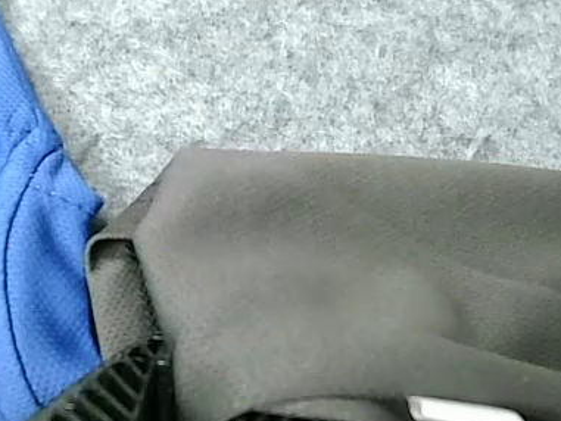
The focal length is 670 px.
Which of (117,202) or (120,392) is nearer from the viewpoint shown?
(120,392)

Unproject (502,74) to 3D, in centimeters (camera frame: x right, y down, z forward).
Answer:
(5.9, -3.6, 18.8)

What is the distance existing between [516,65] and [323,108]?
5.4 cm

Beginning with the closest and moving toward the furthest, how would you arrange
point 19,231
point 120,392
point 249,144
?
point 120,392 < point 19,231 < point 249,144

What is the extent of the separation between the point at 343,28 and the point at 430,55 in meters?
0.025

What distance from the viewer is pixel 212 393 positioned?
11.6 centimetres

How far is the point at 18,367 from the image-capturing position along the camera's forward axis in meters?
0.131

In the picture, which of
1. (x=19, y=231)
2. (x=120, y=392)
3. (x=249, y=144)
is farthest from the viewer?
(x=249, y=144)

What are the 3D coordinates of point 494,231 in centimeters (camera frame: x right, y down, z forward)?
(4.6, 0.5, 15.0)

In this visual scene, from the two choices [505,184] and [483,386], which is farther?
[505,184]

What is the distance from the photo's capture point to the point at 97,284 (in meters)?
0.143

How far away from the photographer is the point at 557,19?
195 mm

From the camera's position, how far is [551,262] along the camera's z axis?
0.150 meters

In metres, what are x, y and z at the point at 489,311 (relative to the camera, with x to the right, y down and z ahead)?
(0.043, 0.021, 0.142)

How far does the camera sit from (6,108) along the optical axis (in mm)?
158

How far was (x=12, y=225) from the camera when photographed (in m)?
0.142

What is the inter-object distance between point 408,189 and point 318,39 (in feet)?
0.197

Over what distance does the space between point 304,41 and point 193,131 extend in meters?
0.041

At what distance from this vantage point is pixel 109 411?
105 millimetres

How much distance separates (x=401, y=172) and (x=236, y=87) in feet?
0.181

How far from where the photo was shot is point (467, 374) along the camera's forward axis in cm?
12.5

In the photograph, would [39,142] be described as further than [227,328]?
Yes

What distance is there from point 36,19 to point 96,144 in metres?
0.044
